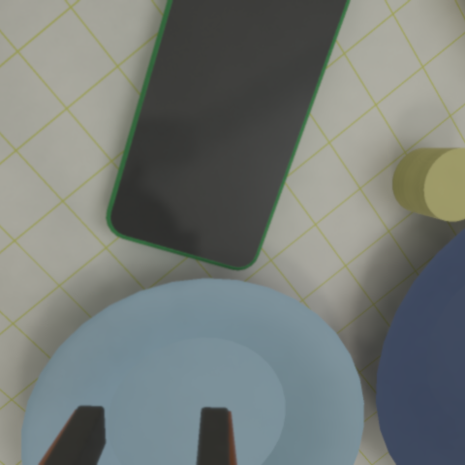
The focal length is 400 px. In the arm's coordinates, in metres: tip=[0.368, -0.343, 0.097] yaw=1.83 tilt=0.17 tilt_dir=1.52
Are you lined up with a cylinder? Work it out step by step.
Cylinder: pixel (442, 182)
Spot straight below the gripper: (154, 342)
Error right in the picture: about 0.120 m
Error up in the picture: about 0.072 m
Picture right, in the arm's axes = (cos(yaw), sin(yaw)) = (cos(1.83), sin(1.83)) = (-0.256, 0.967)
Picture up, in the arm's axes = (-sin(yaw), cos(yaw)) = (-0.967, -0.256)
Move = error right * picture right + error up * picture up = 0.120 * (-0.256, 0.967) + 0.072 * (-0.967, -0.256) = (-0.100, 0.098) m
New position = tip + move = (0.368, -0.343) + (-0.100, 0.098) = (0.268, -0.245) m
Distance to move = sqrt((-0.100)^2 + 0.098^2) = 0.140 m
Lined up (within 0.02 m)? 0.140 >= 0.02, so no
